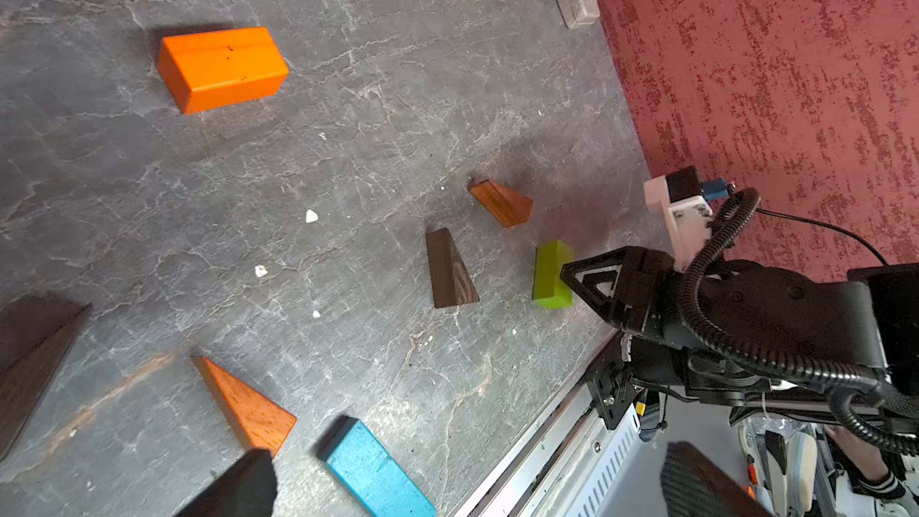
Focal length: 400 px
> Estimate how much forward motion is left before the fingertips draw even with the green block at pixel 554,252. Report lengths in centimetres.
30.8
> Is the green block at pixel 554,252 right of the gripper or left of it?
right
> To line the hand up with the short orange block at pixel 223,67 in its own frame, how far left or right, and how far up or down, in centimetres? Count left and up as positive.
14.2, 6.7
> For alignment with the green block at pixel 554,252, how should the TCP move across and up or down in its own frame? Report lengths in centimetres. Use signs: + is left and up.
-9.0, -11.5
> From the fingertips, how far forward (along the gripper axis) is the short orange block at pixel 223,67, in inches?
7.3
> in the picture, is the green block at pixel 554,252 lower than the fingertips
no
